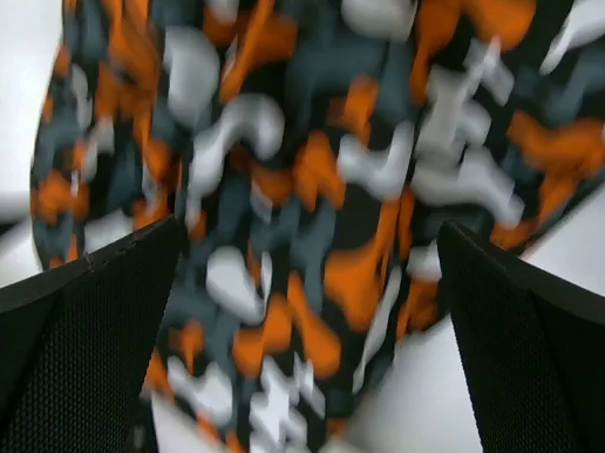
Can the camera see the cloth right now? Format: JSON
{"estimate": true}
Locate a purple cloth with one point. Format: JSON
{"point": null}
